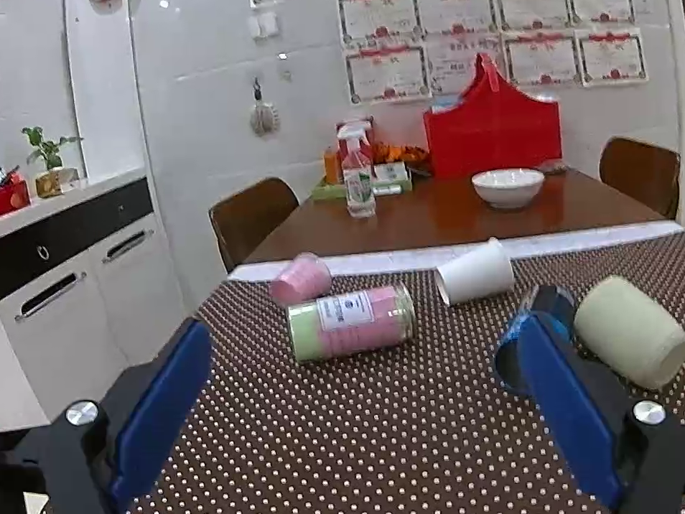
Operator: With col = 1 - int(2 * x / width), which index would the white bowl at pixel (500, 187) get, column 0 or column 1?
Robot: column 0
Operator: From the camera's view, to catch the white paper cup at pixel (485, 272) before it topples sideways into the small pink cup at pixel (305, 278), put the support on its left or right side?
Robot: left
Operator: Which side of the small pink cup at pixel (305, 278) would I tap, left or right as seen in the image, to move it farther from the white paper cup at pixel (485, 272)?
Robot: right
